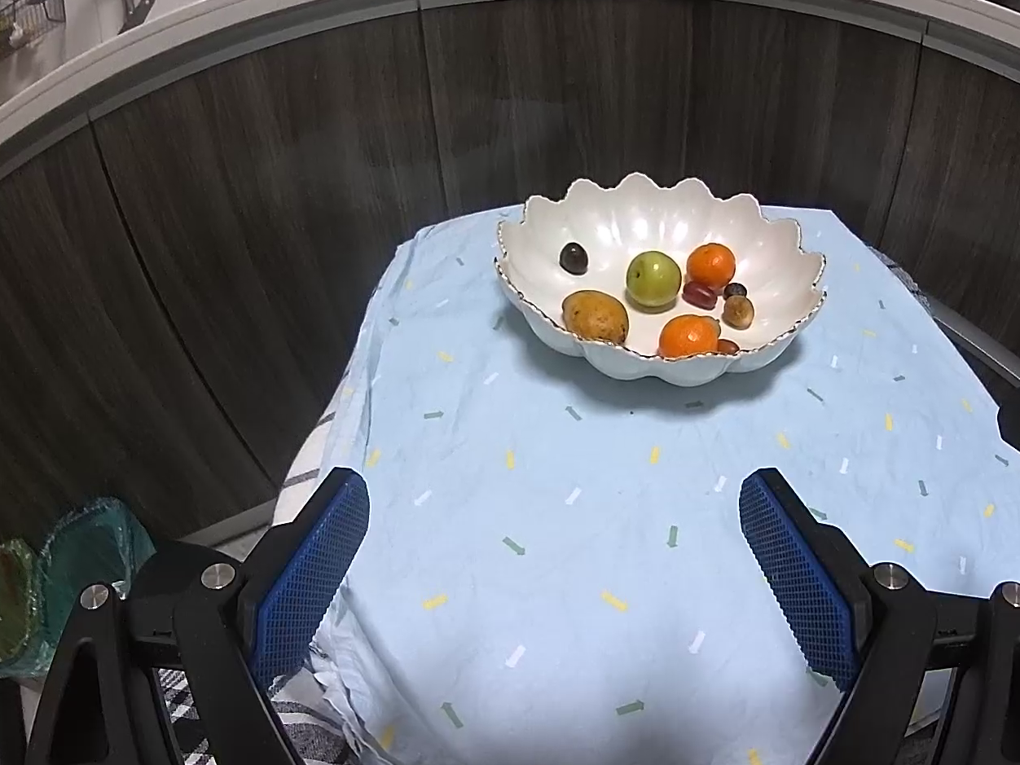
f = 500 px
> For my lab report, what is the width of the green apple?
0.046 m
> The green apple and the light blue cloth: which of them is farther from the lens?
The green apple
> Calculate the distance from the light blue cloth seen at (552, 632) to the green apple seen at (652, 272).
0.288 m
